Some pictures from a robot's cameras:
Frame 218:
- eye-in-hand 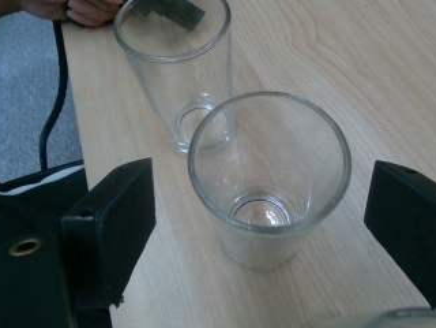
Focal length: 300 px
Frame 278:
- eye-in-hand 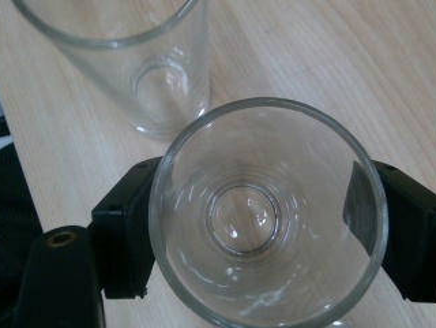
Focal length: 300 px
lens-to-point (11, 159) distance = 23.5 cm
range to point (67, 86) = 20.2 cm
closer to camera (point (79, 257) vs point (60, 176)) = point (79, 257)
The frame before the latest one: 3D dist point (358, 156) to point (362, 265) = 8.3 cm
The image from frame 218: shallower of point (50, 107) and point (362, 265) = point (362, 265)
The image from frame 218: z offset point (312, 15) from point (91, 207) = 23.8 cm
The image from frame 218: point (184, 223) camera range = 21.9 cm
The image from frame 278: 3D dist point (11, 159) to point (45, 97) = 7.0 cm
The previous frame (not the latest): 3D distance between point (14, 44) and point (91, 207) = 152.9 cm
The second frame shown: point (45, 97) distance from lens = 20.1 cm
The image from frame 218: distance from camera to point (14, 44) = 126.0 cm
